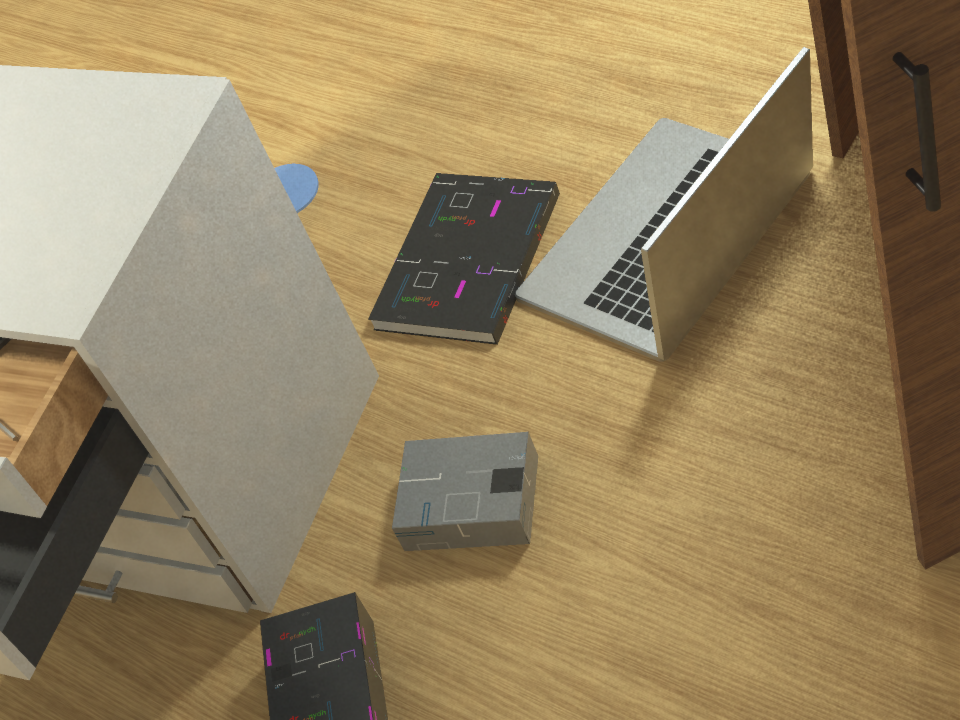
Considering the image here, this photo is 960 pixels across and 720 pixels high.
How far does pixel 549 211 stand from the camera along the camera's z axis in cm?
209.5

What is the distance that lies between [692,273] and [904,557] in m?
0.383

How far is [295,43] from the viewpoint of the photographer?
96.00 inches

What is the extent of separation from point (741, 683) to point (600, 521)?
243mm

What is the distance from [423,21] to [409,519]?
0.856 meters

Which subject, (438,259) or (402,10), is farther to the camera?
(402,10)

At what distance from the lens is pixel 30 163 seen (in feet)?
5.461

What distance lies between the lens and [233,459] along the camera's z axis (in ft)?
5.725

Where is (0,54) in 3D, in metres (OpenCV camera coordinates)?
(-0.719, -0.458, 2.610)

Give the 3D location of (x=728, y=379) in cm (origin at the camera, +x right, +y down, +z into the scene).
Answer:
(26.8, 2.1, 187.9)

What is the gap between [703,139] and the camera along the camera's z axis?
82.48 inches

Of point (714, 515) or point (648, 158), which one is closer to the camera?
point (714, 515)

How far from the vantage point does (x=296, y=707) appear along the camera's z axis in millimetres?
1694

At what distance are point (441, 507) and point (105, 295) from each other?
0.461 metres

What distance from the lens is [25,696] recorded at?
6.121 ft

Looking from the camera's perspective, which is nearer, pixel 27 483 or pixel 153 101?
pixel 27 483

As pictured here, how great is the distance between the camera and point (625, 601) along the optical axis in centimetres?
174.3

